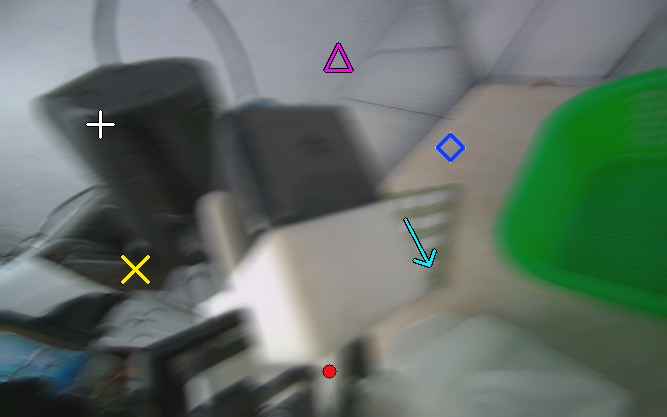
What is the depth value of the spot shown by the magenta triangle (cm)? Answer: roughly 52.1 cm
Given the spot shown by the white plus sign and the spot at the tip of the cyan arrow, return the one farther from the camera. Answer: the spot at the tip of the cyan arrow
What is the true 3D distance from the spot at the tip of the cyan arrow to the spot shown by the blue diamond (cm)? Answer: roughly 28.5 cm
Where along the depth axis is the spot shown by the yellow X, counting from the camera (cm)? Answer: roughly 16.5 cm
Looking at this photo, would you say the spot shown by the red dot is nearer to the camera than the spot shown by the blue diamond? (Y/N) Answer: Y
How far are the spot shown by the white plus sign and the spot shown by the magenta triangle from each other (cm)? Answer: roughly 54.6 cm
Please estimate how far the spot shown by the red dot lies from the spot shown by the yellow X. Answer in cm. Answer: roughly 17.1 cm
